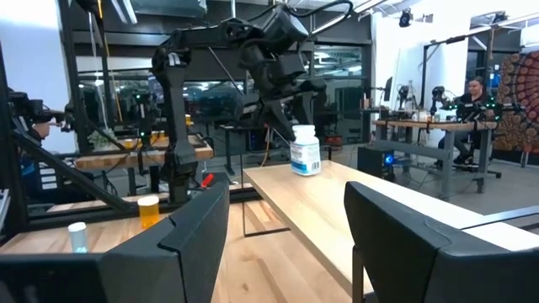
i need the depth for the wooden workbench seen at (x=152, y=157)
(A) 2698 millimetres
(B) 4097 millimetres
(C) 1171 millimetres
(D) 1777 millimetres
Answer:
D
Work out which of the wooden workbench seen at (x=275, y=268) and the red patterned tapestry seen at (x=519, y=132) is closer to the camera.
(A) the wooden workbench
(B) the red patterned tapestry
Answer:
A
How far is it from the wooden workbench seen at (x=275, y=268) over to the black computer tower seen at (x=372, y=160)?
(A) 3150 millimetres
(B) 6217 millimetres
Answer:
A
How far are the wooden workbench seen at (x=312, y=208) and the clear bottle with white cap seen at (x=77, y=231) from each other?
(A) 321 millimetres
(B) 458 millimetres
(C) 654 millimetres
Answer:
B
